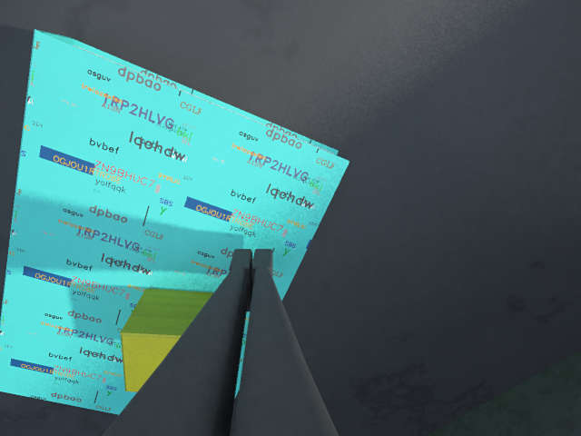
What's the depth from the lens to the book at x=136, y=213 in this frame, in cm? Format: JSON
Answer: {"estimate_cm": 13.3}
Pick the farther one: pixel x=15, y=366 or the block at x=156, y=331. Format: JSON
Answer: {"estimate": "pixel x=15, y=366"}
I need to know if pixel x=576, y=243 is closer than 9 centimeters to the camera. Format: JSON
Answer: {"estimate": false}
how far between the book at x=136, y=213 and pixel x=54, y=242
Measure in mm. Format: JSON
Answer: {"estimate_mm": 37}
